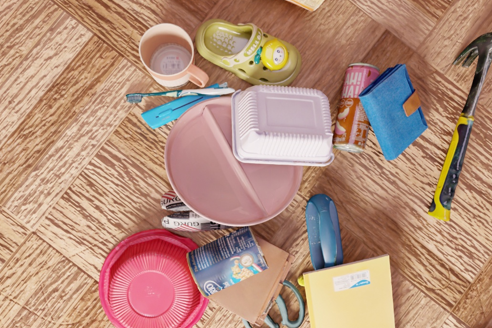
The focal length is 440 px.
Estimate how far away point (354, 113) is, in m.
0.724
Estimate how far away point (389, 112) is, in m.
0.718
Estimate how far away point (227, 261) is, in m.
0.649
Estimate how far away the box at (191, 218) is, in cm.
73.9
